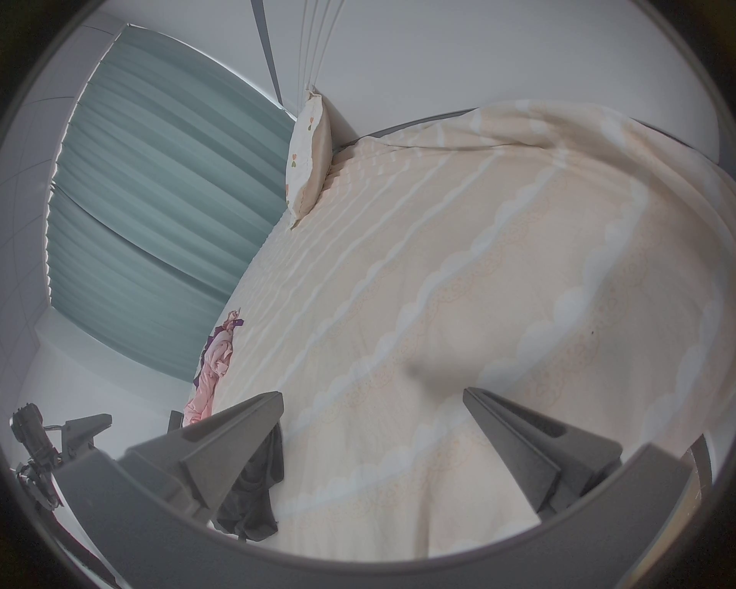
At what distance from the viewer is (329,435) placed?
0.149 metres

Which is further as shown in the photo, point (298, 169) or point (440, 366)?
point (298, 169)

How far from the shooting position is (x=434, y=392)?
0.360 ft

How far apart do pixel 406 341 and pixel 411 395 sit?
0.127ft

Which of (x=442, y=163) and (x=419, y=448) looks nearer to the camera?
(x=419, y=448)

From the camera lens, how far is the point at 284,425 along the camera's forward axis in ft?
0.653

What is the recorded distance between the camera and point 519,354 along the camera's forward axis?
0.281ft

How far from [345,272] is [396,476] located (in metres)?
0.218

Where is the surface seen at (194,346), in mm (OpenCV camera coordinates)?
(-1954, 581, 1770)

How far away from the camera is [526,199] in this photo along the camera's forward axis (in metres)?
0.118

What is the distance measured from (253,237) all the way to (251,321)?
1.279 m

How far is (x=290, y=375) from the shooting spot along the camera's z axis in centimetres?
23.7

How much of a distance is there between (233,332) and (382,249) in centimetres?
68.4

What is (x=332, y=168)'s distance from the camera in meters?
0.648

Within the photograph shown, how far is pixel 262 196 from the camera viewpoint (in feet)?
4.386

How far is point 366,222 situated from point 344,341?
180 mm

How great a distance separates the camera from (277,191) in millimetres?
1363

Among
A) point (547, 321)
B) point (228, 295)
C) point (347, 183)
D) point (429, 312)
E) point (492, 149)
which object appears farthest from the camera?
point (228, 295)

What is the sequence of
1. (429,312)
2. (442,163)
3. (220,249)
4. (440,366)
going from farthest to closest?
(220,249) > (442,163) > (429,312) > (440,366)

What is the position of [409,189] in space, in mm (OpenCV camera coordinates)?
(58, -144, 250)

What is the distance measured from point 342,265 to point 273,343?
0.190 m

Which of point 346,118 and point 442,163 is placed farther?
point 346,118

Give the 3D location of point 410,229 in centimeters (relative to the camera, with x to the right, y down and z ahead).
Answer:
(4.6, -7.0, 20.5)
